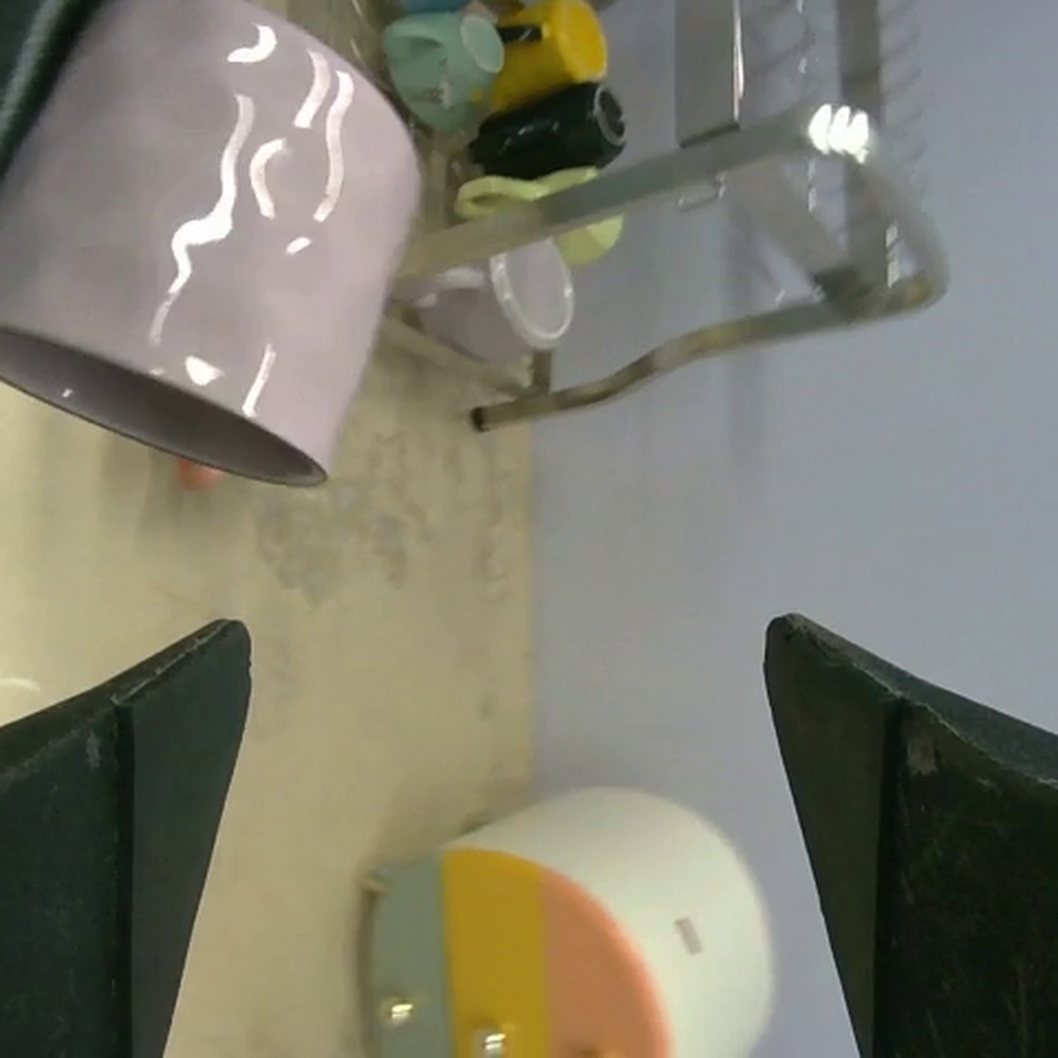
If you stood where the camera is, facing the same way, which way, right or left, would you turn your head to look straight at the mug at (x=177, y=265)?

Left.

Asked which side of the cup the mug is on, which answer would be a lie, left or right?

Right.

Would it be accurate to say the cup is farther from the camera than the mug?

Yes.

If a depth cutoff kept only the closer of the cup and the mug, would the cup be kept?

No.

